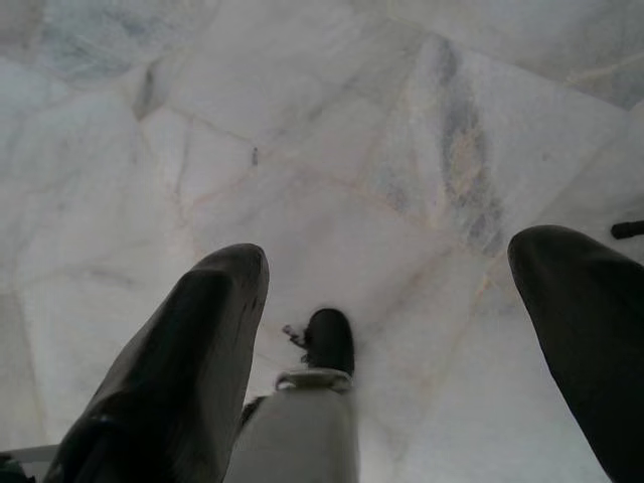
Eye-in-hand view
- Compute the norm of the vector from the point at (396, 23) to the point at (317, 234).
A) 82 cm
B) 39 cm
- B) 39 cm
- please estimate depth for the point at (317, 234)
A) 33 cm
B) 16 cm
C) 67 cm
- C) 67 cm
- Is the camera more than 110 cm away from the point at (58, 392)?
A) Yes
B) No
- B) No
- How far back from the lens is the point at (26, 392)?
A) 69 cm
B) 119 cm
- A) 69 cm
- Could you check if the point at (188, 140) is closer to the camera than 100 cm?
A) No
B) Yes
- B) Yes
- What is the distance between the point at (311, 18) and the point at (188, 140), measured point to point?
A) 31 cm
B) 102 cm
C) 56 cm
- A) 31 cm
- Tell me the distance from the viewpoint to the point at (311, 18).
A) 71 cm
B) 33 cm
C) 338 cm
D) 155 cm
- A) 71 cm
